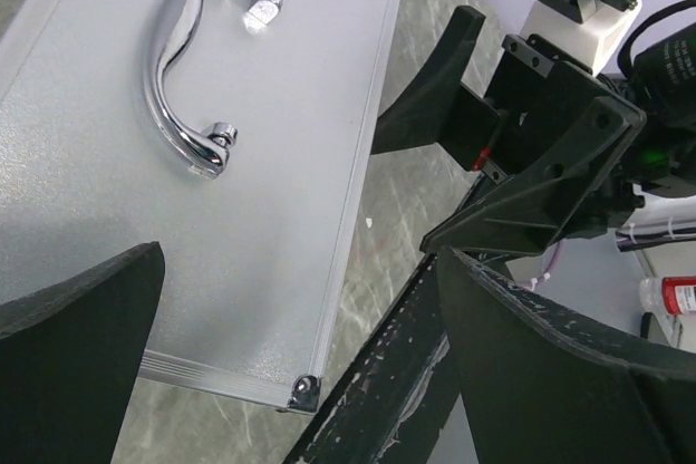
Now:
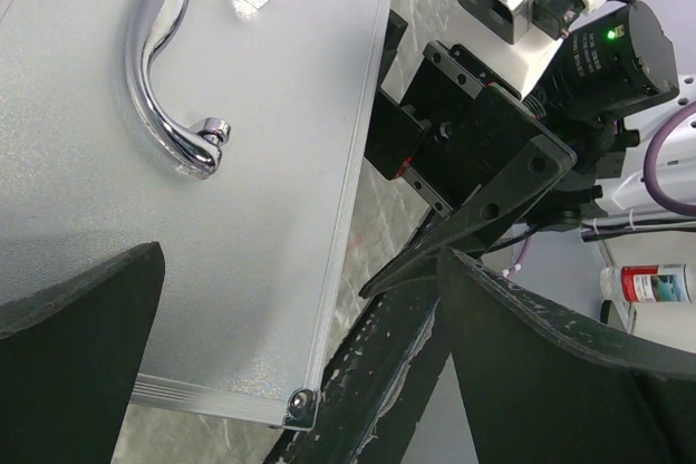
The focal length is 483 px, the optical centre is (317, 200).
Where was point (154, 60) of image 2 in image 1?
[168, 73]
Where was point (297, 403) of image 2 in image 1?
[301, 388]
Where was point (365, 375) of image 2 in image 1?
[386, 379]
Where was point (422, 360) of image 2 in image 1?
[445, 367]
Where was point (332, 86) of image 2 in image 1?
[339, 93]
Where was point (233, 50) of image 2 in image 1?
[243, 62]
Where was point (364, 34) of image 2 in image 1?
[370, 43]
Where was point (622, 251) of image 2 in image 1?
[664, 261]
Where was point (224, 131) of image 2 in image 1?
[231, 134]
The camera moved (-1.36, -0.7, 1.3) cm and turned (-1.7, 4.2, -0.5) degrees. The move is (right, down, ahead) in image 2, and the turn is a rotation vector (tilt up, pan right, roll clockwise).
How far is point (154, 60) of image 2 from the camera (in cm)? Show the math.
Same point in image 1: (168, 73)
Lens distortion: small
Without the rotation = (168, 73) rotated by (1.7, -4.2, 0.5) degrees = (128, 53)
Disparity in x = 128 - 154 = -26 px
Pixels from centre = 128 - 317 = -189 px
Depth = (focal length * move right - pixels from centre * move ahead) / disparity = (483 * (-1.36) - (-189) * 1.3) / (-26) = (-656.88 - (-245.7)) / (-26) = -411.18 / (-26) = 15.8 cm
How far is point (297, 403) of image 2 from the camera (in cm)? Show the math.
Same point in image 1: (301, 388)
Lens distortion: small
Without the rotation = (301, 388) rotated by (1.7, -4.2, 0.5) degrees = (264, 372)
Disparity in x = 264 - 297 = -33 px
Pixels from centre = 264 - 317 = -53 px
Depth = (focal length * move right - pixels from centre * move ahead) / disparity = (483 * (-1.36) - (-53) * 1.3) / (-33) = (-656.88 - (-68.9)) / (-33) = -587.98 / (-33) = 17.8 cm
